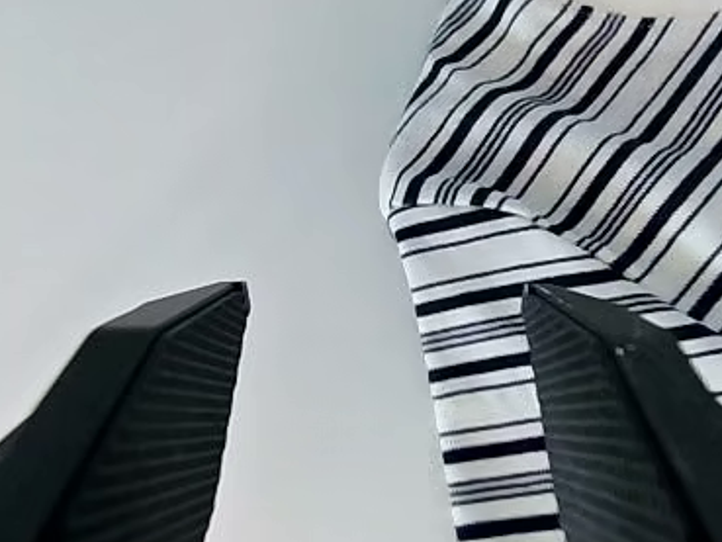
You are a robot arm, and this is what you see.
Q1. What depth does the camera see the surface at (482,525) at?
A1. 14 cm

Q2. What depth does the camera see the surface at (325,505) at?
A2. 15 cm

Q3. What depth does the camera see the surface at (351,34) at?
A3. 19 cm

